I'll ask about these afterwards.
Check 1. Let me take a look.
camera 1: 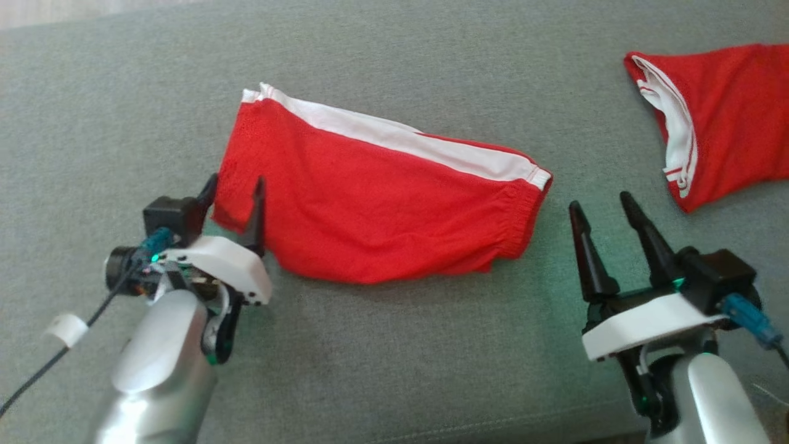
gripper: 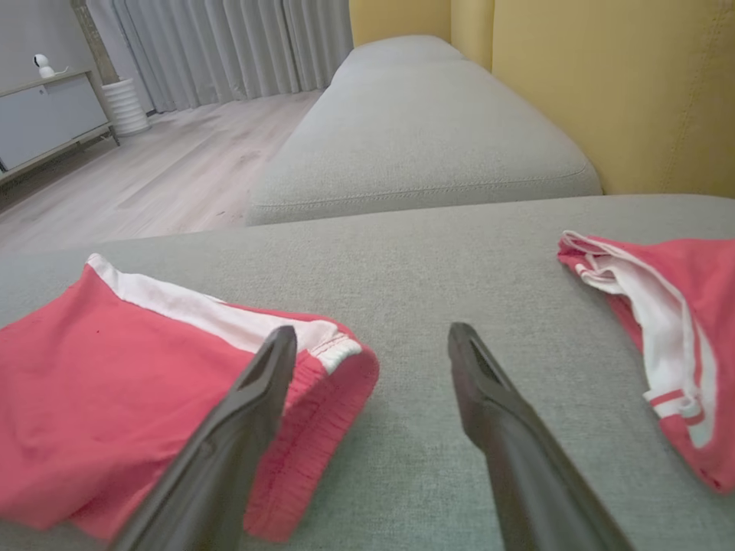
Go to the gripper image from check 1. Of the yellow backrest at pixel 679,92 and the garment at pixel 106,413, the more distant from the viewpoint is the yellow backrest.
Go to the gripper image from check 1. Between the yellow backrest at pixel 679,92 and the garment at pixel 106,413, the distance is 63 centimeters.
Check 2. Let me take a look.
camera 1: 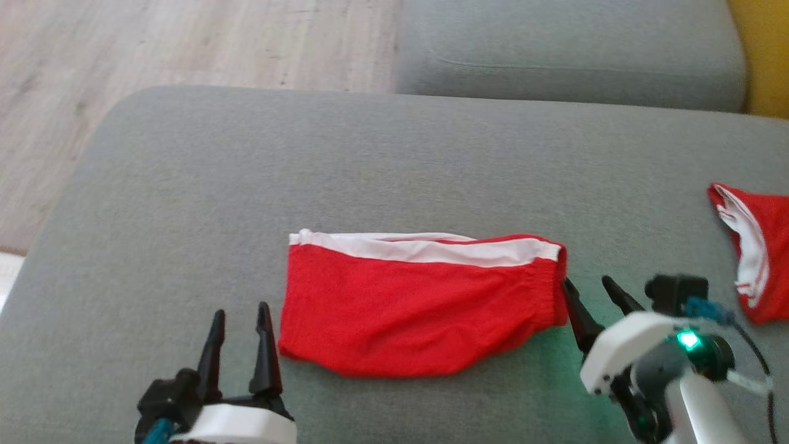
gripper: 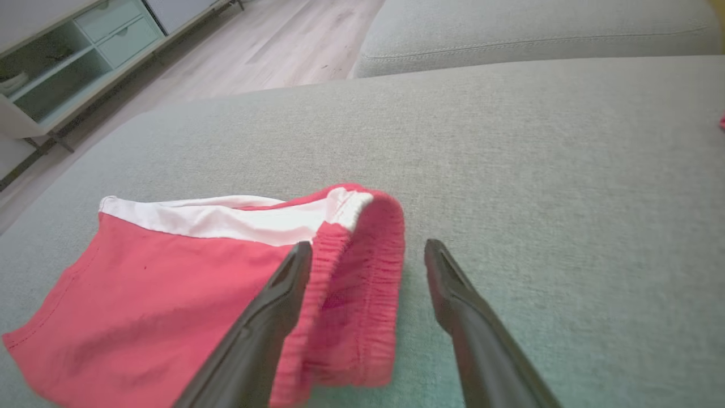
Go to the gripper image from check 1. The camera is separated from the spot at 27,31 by 232 centimeters.
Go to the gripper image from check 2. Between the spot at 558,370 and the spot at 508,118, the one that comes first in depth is the spot at 558,370.
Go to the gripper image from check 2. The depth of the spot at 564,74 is 26 centimeters.
